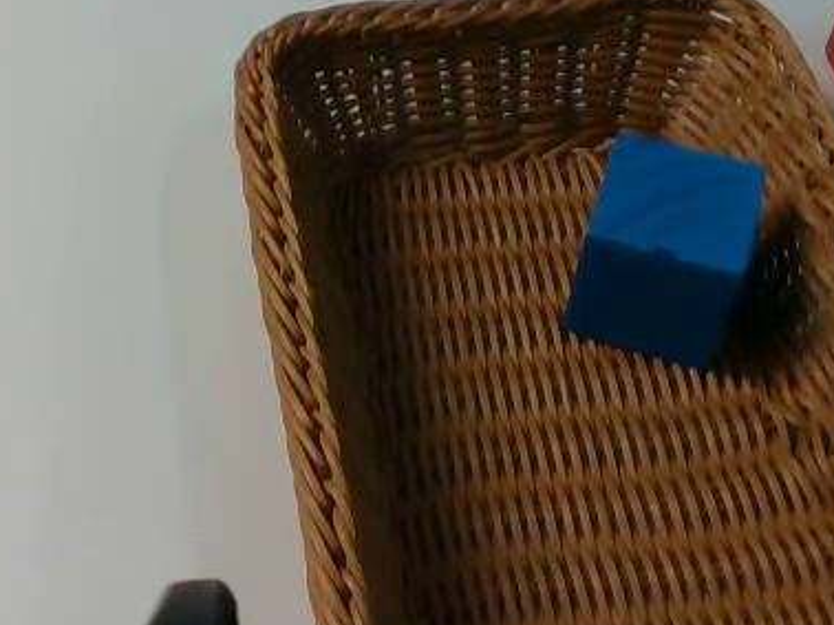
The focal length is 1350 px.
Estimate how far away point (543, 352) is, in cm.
46.7
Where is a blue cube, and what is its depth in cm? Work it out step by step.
Position in the image: (669, 244)
Endpoints: (640, 351), (693, 150)
Span in pixels = √((693 − 640)² + (351 − 150)²) = 208 px
Physical span ≈ 6.9 cm
Distance from the camera = focal length × physical span ÷ span in pixels = 1350 × 6.9 ÷ 208 = 44.8 cm
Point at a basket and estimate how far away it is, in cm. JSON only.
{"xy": [605, 568], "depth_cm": 41.6}
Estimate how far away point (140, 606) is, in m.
0.416
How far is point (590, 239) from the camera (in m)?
0.431
